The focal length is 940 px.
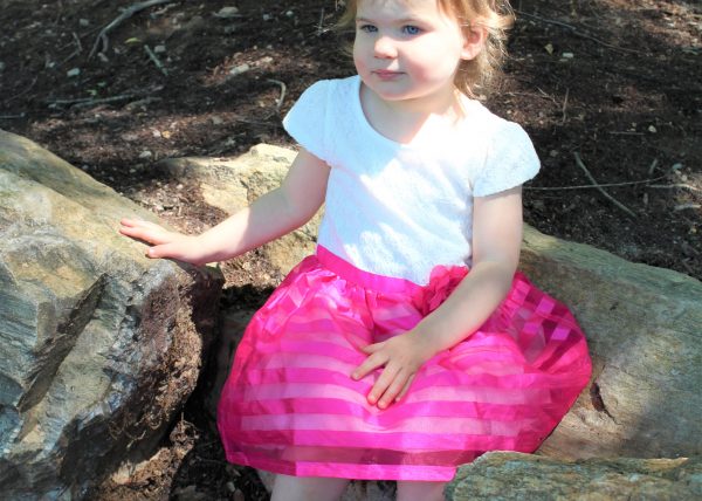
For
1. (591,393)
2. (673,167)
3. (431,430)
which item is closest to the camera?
(431,430)

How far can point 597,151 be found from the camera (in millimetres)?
3123

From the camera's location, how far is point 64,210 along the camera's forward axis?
6.64 feet

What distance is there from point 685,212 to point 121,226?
1738mm

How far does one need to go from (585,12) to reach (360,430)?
2.57 m

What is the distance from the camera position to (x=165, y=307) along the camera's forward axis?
79.7 inches

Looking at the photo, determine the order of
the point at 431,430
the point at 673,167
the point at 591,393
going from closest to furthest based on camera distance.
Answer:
1. the point at 431,430
2. the point at 591,393
3. the point at 673,167

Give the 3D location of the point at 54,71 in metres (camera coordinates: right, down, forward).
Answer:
(-1.21, -0.73, 3.83)

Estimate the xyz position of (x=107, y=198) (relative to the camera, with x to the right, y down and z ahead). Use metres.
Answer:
(-0.59, -0.13, 2.29)

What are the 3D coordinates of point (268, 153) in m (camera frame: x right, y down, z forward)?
(-0.25, -0.29, 2.83)

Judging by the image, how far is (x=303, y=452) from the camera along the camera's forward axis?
185 cm

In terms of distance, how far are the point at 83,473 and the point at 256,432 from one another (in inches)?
15.1

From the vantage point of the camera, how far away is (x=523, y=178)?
2029mm

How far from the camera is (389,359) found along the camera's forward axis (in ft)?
6.19

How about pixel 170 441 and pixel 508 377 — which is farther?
pixel 170 441

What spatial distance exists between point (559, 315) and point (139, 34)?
2500 mm

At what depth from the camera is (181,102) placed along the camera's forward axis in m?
3.51

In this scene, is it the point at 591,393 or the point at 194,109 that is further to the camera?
the point at 194,109

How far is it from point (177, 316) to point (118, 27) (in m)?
2.31

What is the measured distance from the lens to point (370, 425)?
5.94ft

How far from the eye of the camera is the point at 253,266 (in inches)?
102

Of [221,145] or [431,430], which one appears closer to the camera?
[431,430]

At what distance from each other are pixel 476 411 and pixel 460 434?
6 centimetres
